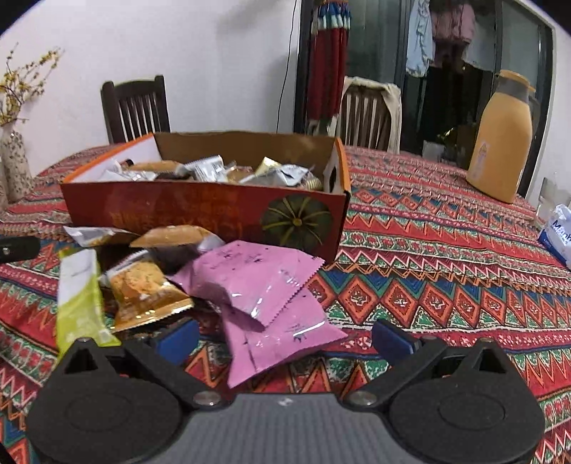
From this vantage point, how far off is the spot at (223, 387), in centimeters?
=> About 14.1 cm.
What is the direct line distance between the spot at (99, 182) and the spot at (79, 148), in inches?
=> Best guess: 28.4 in.
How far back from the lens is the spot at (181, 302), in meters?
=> Around 0.175 m.
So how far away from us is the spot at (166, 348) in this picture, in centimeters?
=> Its depth is about 9.4 cm.
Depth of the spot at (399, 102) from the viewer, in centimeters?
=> About 129.2 cm from the camera.
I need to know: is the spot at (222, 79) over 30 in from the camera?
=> Yes
